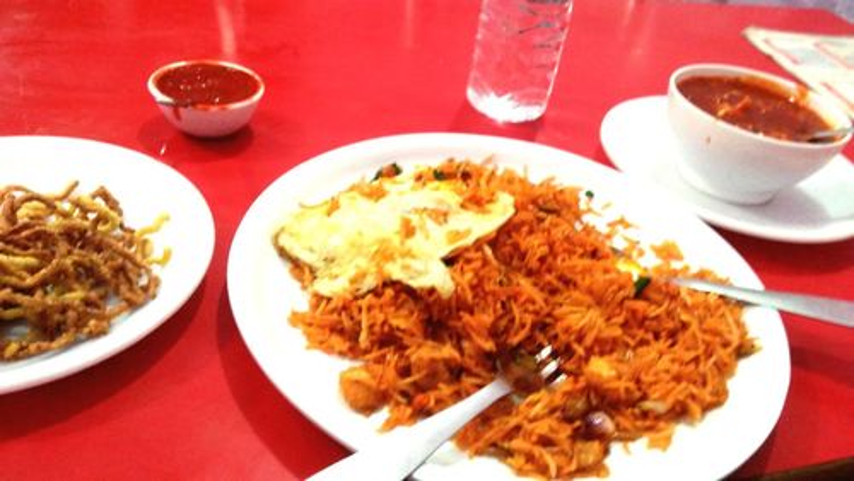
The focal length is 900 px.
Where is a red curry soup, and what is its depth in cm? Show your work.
Location: (755, 106)
Edge pixels: (677, 82), (836, 139)
Apparent size = sqrt((836 - 677)^2 + (139 - 82)^2) = 169 px
Actual size: about 10.5 cm
Distance from the camera = focal length * actual size / apparent size = 900 * 10.5 / 169 = 55.9 cm
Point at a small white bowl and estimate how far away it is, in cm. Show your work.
Location: (207, 96)
Edge pixels: (149, 91), (260, 99)
Apparent size = sqrt((260 - 149)^2 + (99 - 91)^2) = 111 px
Actual size: about 6.9 cm
Distance from the camera = focal length * actual size / apparent size = 900 * 6.9 / 111 = 55.9 cm
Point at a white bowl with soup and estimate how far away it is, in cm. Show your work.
Location: (748, 130)
Edge pixels: (668, 116), (842, 147)
Apparent size = sqrt((842 - 668)^2 + (147 - 116)^2) = 177 px
Actual size: about 10.6 cm
Distance from the camera = focal length * actual size / apparent size = 900 * 10.6 / 177 = 53.9 cm
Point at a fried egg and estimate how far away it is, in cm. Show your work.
Location: (388, 232)
Edge pixels: (282, 251), (514, 210)
Apparent size = sqrt((514 - 282)^2 + (251 - 210)^2) = 236 px
Actual size: about 11.9 cm
Distance from the camera = focal length * actual size / apparent size = 900 * 11.9 / 236 = 45.4 cm
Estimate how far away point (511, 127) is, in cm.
62.9
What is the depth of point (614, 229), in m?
0.51
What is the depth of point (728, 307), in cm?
45.3
